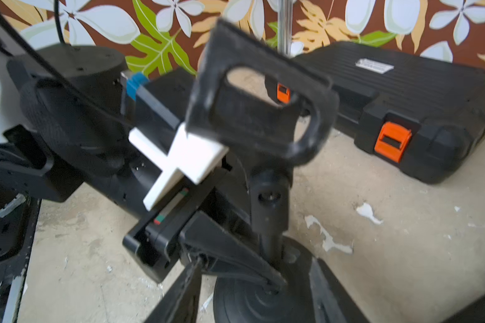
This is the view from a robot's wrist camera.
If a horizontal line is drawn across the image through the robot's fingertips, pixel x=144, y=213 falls above it.
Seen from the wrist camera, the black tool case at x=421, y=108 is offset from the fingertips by 0.231 m right.
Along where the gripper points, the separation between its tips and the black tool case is 0.226 m.
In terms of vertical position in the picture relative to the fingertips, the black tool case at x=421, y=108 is further up.
